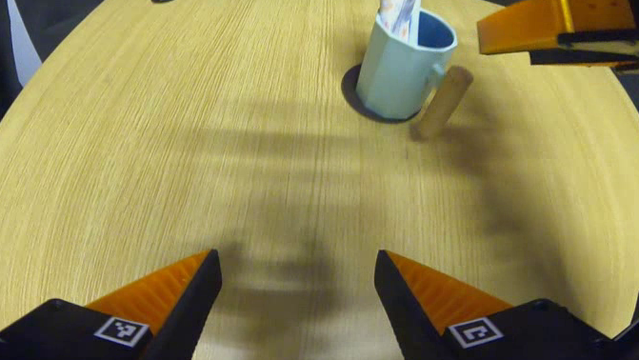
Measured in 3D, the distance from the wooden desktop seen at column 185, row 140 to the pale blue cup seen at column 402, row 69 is 21.3 cm.
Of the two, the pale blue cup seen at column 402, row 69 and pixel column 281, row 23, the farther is pixel column 281, row 23.
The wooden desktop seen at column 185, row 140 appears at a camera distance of 27.1 cm.
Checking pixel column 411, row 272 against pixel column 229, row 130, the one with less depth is pixel column 411, row 272.
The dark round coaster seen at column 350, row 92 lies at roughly 30.9 cm from the camera.
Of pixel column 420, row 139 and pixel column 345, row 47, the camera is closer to pixel column 420, row 139.
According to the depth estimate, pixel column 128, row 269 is 20.4 cm from the camera.
